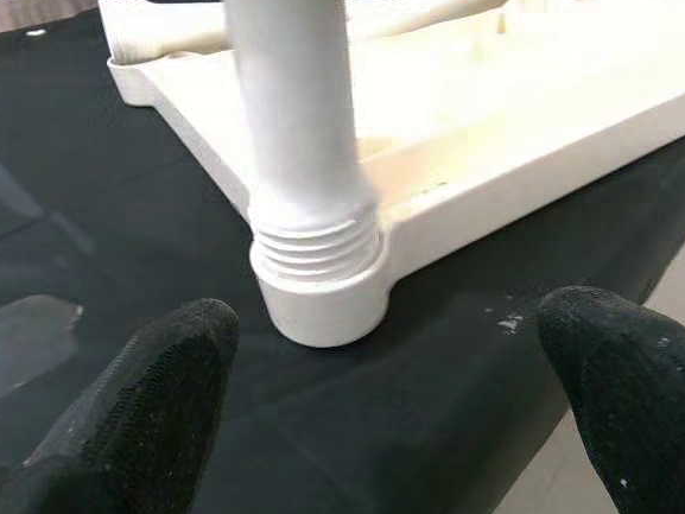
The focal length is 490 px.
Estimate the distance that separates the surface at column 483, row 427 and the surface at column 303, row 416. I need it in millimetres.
68 millimetres
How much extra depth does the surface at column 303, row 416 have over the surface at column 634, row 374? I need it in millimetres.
116 millimetres
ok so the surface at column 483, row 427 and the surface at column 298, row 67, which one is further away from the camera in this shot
the surface at column 483, row 427
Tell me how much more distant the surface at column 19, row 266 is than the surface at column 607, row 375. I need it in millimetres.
202 millimetres
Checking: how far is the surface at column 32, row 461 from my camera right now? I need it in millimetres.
59 millimetres
